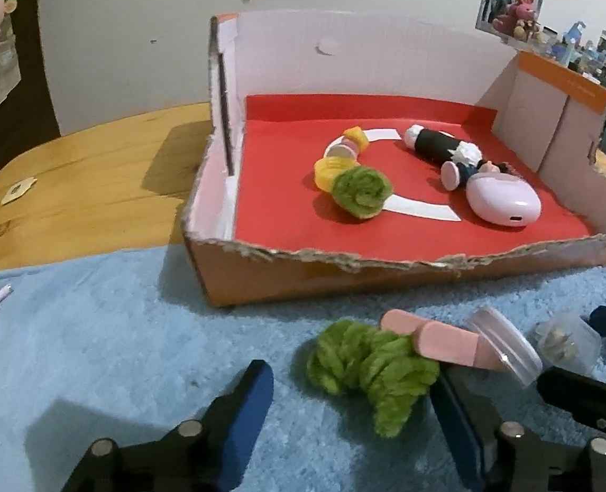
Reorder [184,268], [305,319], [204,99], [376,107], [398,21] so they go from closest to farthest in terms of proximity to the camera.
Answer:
[305,319], [184,268], [398,21], [376,107], [204,99]

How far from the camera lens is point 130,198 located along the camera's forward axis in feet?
0.72

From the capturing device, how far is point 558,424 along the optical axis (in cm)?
9.5

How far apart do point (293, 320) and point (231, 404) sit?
57mm

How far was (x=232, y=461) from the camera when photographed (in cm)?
6.9

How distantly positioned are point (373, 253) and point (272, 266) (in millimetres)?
65

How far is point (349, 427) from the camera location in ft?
0.35

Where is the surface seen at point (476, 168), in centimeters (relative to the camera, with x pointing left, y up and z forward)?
(-12.7, 6.2, 21.5)

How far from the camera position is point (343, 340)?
0.11 m

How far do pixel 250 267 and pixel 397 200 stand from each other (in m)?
0.12

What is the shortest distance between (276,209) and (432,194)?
0.346ft

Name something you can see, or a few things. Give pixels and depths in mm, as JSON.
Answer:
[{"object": "green yarn", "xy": [377, 370], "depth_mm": 96}, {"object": "blue towel", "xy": [86, 391], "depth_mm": 113}]

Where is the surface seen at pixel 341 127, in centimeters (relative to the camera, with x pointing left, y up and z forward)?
(-3.2, 10.8, 27.9)

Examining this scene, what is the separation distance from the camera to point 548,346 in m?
0.12

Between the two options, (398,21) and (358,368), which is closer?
(358,368)

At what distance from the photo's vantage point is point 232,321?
0.14 meters

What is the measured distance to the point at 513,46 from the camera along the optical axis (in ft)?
3.02

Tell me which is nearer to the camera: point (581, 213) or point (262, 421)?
point (262, 421)
